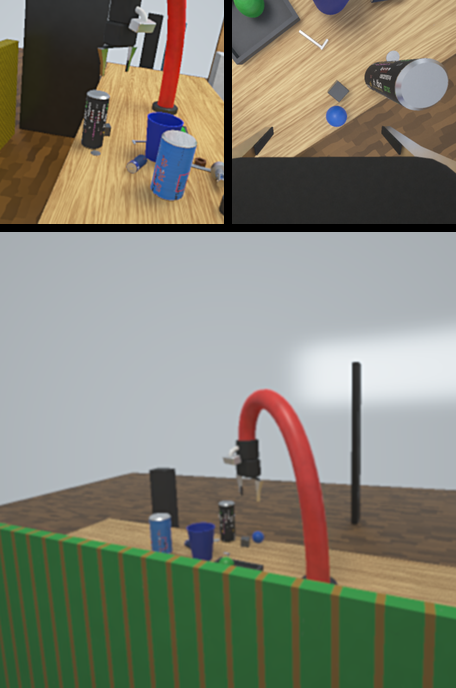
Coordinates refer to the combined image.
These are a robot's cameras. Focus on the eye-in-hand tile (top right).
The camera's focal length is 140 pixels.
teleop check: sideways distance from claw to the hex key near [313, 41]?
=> Roughly 0.023 m left.
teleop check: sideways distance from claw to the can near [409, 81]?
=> Roughly 0.080 m right.
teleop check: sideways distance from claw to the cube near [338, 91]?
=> Roughly 0.019 m right.
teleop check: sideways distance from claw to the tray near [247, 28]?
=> Roughly 0.139 m left.
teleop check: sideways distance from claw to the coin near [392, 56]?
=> Roughly 0.118 m right.
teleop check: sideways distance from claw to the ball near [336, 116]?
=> Roughly 0.017 m right.
